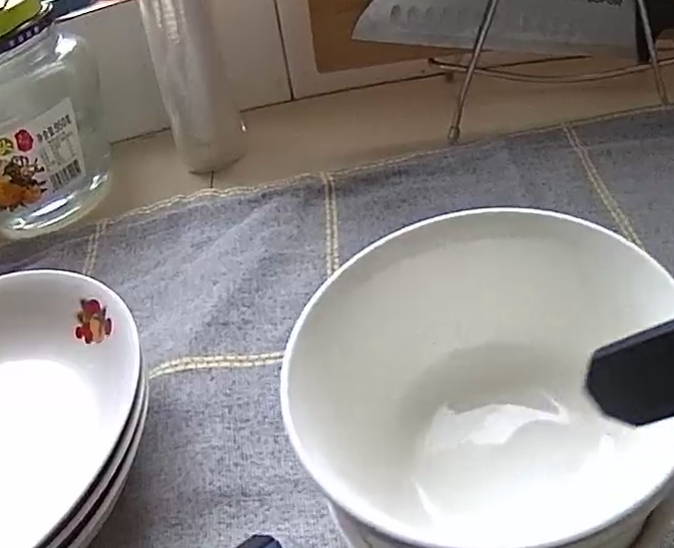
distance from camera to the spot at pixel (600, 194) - 400 mm
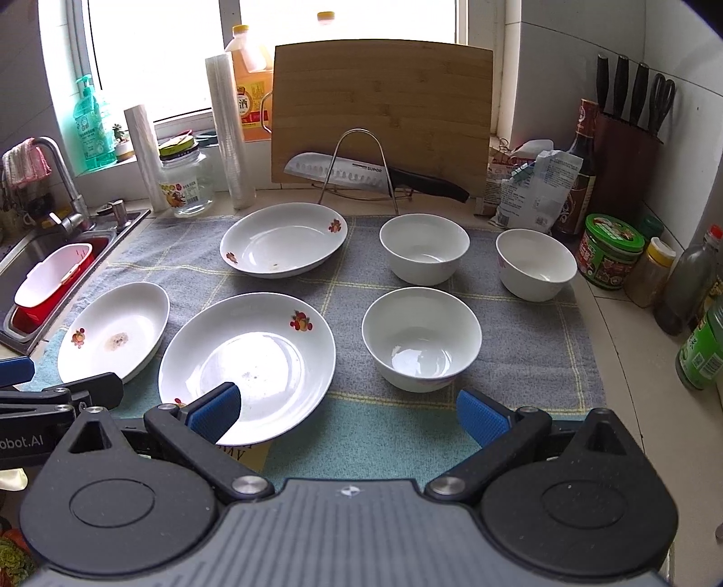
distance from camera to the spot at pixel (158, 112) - 682 mm
